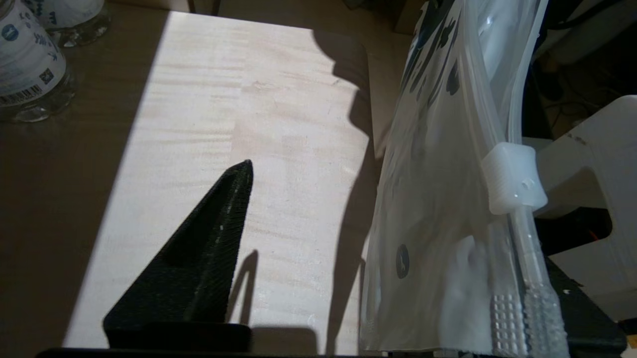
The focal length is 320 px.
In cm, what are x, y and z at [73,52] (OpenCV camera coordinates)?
(-21.9, -11.7, 28.7)

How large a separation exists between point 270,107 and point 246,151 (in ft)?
0.170

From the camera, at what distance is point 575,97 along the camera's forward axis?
151.0cm

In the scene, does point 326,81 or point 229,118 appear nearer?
point 229,118

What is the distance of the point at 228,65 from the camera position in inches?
12.08

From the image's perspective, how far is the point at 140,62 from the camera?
0.962ft

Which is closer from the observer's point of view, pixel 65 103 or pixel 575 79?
pixel 65 103

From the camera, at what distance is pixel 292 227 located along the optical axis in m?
0.249

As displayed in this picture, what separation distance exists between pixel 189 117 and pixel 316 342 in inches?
8.09

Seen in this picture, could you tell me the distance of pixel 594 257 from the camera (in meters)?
0.261

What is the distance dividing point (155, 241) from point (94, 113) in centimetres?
12.6

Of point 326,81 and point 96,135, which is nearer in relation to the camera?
point 96,135

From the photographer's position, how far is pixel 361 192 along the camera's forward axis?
273 mm

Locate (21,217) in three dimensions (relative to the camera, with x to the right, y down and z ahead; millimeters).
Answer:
(-206, 23, 222)

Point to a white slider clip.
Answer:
[512,184]

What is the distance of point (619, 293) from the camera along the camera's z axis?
0.241 metres

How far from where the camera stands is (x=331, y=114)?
30.1 centimetres

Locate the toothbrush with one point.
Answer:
(527, 278)

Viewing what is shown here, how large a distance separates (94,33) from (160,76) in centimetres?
7.2
